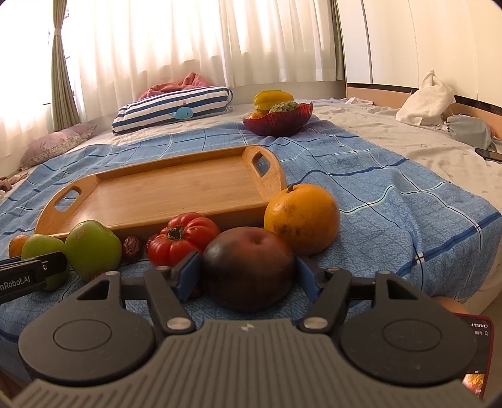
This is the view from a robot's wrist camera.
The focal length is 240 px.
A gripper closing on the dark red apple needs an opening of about 5.3 centimetres.
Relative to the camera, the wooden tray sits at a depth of 31.7 centimetres.
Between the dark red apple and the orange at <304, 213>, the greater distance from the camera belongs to the orange.
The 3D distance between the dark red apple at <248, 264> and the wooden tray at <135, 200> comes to 25.9 centimetres.
